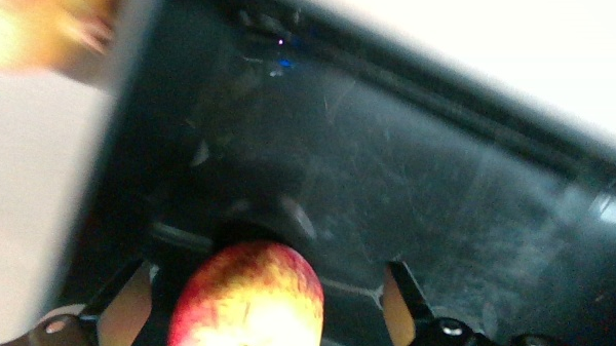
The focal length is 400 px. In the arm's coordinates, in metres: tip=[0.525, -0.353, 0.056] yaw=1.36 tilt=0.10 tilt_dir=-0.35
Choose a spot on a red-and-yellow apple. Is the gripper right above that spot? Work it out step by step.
Red-and-yellow apple: at (247, 313)
Going straight down, the gripper lands at: (269, 263)
Error right in the image ≈ -0.008 m
Error up in the image ≈ -0.011 m
Image right, in the arm's axes = (cos(yaw), sin(yaw)) = (cos(1.36), sin(1.36)) = (0.209, 0.978)
Image up, in the arm's axes = (-sin(yaw), cos(yaw)) = (-0.978, 0.209)
Move = error right * image right + error up * image up = -0.008 * (0.209, 0.978) + (-0.011) * (-0.978, 0.209) = (0.009, -0.010) m
Goal = tip + move = (0.525, -0.353) + (0.009, -0.010) = (0.534, -0.363) m
Distance to move = sqrt(0.009^2 + (-0.010)^2) = 0.013 m
Lined up (within 0.02 m)? 0.013 < 0.02, so yes
